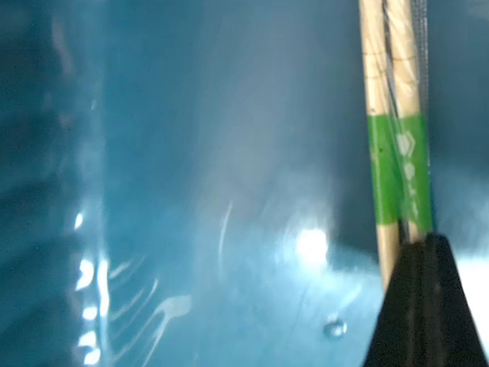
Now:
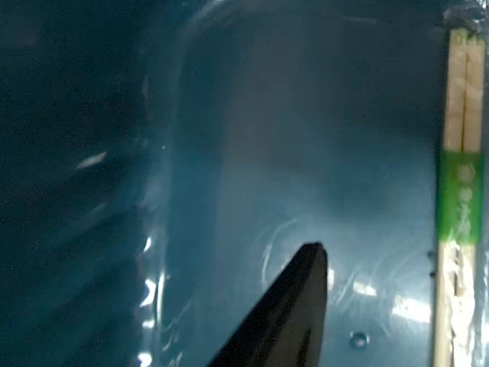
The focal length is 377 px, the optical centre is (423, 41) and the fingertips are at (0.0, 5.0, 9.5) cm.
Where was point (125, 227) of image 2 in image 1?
[45, 210]
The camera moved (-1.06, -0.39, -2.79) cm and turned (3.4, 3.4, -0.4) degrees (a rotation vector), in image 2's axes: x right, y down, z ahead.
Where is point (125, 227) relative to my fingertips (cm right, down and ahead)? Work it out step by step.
Same point in image 1: (45, 210)
Lens distortion: small
With the camera's turn undone = (45, 210) rotated by (-3.4, -3.4, 0.4) degrees = (-17, 247)
Disparity in x = -17 - 125 = -142 px
Pixels from centre = -17 - 423 = -440 px
Depth = (focal length * move right - pixels from centre * move ahead) / disparity = (377 * (-1.06) - (-440) * (-2.79)) / (-142) = (-399.62 - 1227.6) / (-142) = -1627.22 / (-142) = 11.5 cm
Right of the camera: about -9.1 cm
Down from the camera: about 5.3 cm
From the fingertips = (right, down, depth) - fingertips = (-9.1, 5.3, 11.5) - (0.0, 5.0, 9.5) = (-9.1, 0.3, 2.0) cm
Is that point where the fingertips would close? no
